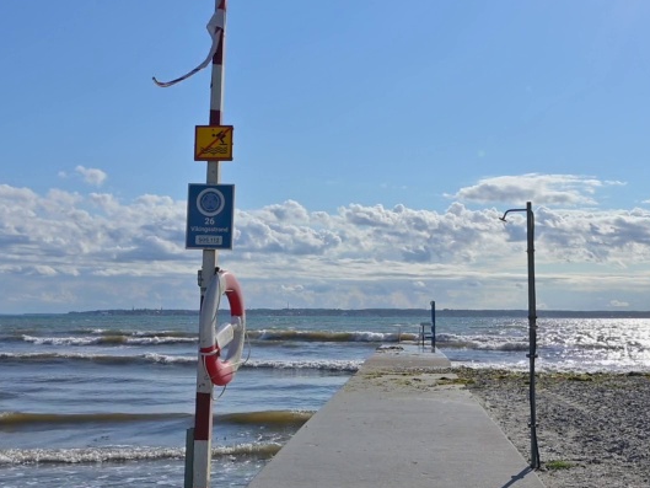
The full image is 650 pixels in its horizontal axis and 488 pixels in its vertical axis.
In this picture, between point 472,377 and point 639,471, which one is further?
point 472,377

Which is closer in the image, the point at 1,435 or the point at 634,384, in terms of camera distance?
the point at 1,435

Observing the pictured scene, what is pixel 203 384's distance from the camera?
5649 mm

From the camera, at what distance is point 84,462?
11070 mm

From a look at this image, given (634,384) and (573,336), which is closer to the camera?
(634,384)

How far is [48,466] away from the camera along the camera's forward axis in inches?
433

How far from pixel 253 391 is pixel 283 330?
3826 cm

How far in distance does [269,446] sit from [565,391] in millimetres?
7936

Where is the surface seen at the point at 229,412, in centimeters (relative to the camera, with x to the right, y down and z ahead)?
(-155, 279, 1492)

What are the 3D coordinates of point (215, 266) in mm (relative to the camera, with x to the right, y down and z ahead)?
(-693, 146, 5829)

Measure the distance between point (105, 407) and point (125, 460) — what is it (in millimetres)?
6115

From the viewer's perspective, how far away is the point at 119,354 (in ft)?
114

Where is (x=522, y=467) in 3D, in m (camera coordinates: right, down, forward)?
(1.61, 1.81, 7.06)

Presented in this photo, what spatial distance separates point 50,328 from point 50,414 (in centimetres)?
5362

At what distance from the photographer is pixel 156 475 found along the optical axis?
33.1 feet

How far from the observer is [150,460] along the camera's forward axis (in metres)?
11.0

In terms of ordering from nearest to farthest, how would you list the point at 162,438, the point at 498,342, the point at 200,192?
the point at 200,192
the point at 162,438
the point at 498,342

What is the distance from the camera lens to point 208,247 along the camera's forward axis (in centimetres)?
571

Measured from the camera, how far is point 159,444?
12.2 m

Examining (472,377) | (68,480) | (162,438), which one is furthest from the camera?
(472,377)

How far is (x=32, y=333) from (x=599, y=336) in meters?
36.7

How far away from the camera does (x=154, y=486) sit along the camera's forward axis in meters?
9.45

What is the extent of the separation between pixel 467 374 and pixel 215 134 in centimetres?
1445
